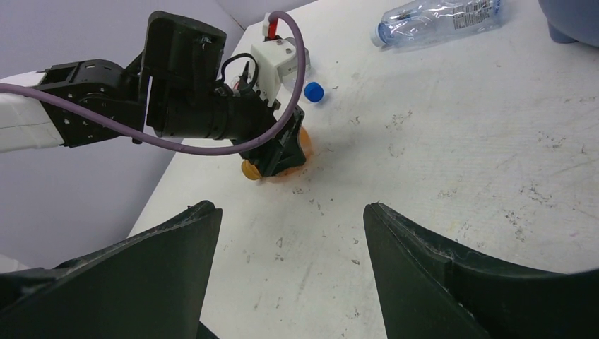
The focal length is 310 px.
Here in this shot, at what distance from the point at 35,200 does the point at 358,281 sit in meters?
0.680

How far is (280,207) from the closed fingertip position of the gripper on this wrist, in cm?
31.6

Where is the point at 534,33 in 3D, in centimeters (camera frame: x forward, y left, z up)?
(34.7, -27.2, 15.6)

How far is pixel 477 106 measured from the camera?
0.348 m

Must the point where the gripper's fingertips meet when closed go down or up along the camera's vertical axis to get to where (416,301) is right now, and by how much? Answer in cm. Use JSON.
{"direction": "down", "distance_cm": 2.0}

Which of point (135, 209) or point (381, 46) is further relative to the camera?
point (135, 209)

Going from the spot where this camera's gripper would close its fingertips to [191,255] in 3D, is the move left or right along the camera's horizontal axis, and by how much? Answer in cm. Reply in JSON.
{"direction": "left", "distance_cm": 3.5}

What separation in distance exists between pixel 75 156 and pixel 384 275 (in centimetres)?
76.6

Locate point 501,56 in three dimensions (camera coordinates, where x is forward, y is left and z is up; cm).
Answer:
(35.9, -24.2, 13.3)

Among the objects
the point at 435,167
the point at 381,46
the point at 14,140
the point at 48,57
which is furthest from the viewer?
the point at 48,57

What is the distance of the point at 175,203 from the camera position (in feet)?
2.171

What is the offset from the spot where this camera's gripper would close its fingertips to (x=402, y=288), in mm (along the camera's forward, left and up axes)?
(-50, -37, -21)

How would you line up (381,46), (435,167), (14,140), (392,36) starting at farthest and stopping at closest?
(381,46), (392,36), (435,167), (14,140)

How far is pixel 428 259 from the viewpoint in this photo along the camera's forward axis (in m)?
0.080

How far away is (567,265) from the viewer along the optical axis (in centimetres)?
23.6

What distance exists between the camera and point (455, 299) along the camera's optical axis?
66 millimetres

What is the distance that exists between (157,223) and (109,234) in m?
0.164

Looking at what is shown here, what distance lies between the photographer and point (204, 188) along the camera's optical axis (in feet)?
2.032

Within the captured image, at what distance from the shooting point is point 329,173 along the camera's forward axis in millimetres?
435

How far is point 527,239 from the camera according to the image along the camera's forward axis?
0.852 ft

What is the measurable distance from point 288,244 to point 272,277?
0.160ft

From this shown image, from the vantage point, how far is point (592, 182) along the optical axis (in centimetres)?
25.2

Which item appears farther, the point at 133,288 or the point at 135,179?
the point at 135,179

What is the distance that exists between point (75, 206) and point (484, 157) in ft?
2.580

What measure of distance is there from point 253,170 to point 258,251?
0.126 m

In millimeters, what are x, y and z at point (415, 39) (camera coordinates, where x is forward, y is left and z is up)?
(447, -174, 191)

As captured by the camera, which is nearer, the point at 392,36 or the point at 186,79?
the point at 186,79
